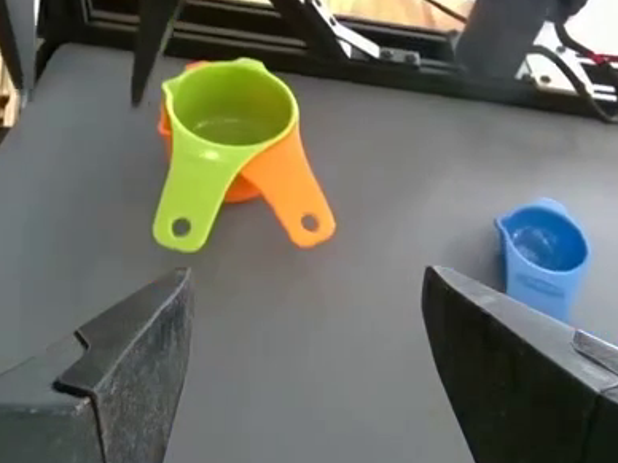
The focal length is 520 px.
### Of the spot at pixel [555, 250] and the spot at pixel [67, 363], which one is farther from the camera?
The spot at pixel [555, 250].

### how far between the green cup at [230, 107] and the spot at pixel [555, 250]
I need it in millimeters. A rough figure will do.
222 millimeters.

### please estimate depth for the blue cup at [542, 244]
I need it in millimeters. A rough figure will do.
341 millimeters.

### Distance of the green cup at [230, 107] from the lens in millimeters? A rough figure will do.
311 millimeters.

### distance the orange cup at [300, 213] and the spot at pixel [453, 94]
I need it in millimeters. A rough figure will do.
222 millimeters.

